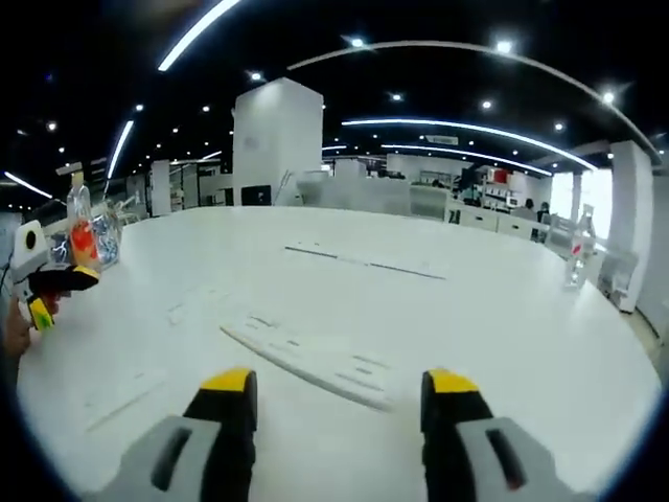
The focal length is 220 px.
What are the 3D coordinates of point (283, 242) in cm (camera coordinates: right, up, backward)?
(-11.6, 5.7, -47.4)

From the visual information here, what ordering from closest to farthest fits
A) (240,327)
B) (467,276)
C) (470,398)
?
(470,398) → (240,327) → (467,276)

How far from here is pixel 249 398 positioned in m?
0.076

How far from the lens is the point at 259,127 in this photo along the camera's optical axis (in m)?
2.397

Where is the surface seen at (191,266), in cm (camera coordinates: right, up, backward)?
(-25.6, 0.4, -33.1)

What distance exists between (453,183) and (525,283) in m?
6.118

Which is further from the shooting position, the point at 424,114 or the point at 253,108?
the point at 424,114

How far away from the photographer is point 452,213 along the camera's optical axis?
1902mm

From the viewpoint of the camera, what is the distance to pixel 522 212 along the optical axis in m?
2.603

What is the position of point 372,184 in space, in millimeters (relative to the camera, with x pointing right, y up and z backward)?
(186, 434, -1078)

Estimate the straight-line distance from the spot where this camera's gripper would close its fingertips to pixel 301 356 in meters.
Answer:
0.052

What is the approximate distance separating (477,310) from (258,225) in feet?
2.120

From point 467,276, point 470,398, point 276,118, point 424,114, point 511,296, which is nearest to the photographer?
point 470,398

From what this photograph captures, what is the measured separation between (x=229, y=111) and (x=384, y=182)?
3.966m

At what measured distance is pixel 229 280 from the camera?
28.3cm

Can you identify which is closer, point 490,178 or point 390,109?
point 390,109

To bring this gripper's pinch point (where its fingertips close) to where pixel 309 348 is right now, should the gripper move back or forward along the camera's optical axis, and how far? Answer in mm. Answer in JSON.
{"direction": "forward", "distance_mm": 40}

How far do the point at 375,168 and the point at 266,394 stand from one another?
5.770 metres

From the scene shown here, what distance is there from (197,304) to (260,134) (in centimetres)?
299.6

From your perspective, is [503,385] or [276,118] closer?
[503,385]

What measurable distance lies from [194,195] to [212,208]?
4.903 metres

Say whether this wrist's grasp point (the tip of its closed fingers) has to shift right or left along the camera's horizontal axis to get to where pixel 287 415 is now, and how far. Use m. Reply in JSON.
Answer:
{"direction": "left", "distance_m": 0.041}

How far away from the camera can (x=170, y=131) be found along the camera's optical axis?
306.7 cm

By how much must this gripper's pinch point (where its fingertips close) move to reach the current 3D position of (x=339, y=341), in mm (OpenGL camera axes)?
(-9, -6, -51)

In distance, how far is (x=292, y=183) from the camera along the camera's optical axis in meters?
2.732

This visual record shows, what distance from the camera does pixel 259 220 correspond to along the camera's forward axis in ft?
2.542

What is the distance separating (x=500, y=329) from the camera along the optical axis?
17.9cm
